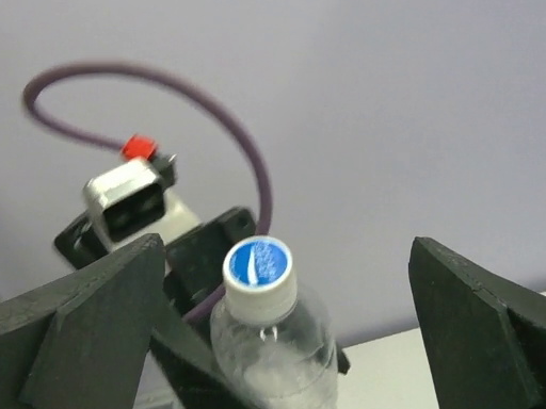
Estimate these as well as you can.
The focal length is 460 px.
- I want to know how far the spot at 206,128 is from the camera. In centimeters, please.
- 65.4 centimeters
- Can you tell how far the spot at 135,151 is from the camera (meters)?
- 0.307 meters
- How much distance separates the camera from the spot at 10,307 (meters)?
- 0.090 meters
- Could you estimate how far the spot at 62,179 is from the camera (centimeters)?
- 65.4 centimeters
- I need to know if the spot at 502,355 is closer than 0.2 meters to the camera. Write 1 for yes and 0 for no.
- 1
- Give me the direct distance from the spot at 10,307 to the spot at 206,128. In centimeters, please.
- 57.9 centimeters
